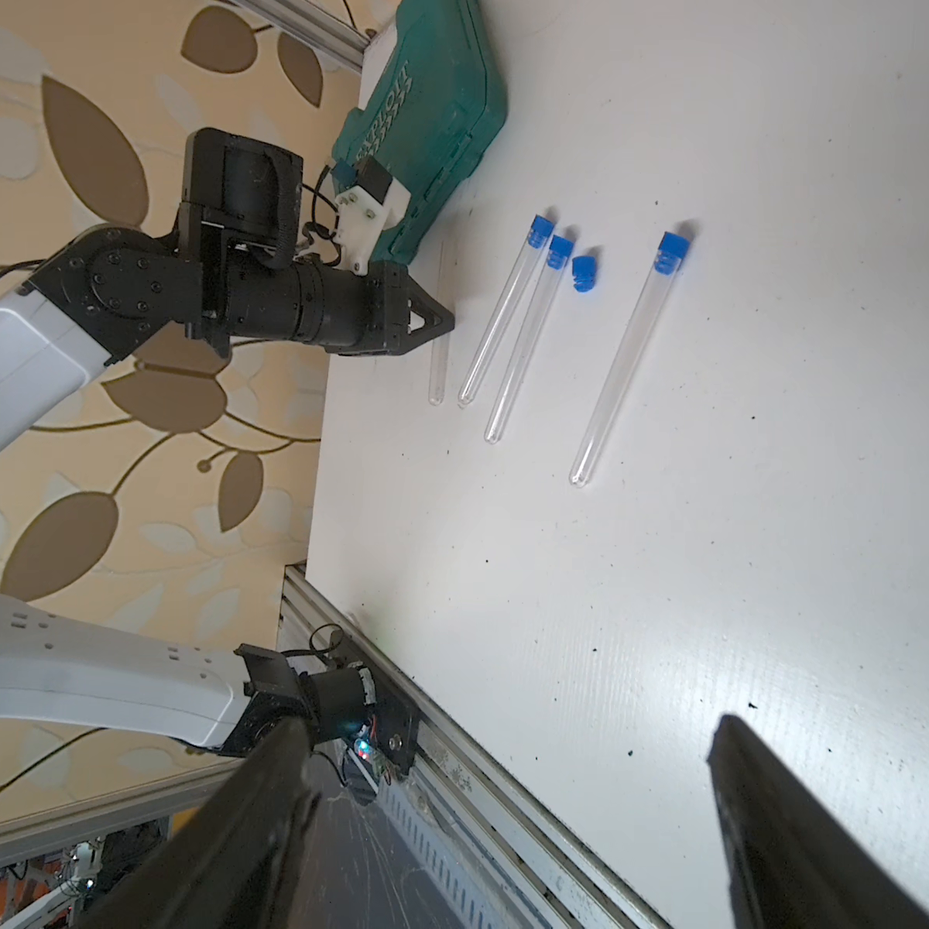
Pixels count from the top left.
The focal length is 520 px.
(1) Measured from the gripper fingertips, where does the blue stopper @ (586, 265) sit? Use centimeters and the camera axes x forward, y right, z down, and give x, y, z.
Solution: 26.7, 6.1, -17.3
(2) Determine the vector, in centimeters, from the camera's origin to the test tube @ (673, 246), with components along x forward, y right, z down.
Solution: 30.6, 10.4, -11.4
